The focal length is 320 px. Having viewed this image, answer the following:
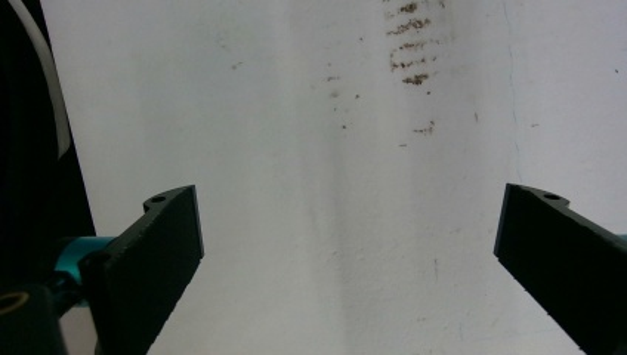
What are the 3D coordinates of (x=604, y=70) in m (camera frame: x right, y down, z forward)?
(0.188, -0.069, 0.207)

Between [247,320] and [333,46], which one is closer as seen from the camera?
[333,46]

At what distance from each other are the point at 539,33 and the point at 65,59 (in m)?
0.31

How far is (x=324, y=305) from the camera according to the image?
231 millimetres

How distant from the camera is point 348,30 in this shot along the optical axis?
0.21 meters

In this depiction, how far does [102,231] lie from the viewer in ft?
0.75

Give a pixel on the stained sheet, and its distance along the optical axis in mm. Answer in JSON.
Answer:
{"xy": [333, 244], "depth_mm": 225}

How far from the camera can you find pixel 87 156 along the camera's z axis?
0.22 metres

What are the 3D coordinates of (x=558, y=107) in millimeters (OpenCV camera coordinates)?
(162, -46, 210)

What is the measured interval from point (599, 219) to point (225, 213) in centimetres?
25.7

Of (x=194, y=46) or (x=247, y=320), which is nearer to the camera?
(x=194, y=46)

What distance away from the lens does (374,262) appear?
226 mm

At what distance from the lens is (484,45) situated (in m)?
0.21

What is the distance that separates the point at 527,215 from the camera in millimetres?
86

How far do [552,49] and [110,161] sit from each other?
1.003ft

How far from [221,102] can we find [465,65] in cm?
16.3

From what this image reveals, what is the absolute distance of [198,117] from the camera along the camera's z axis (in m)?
0.22
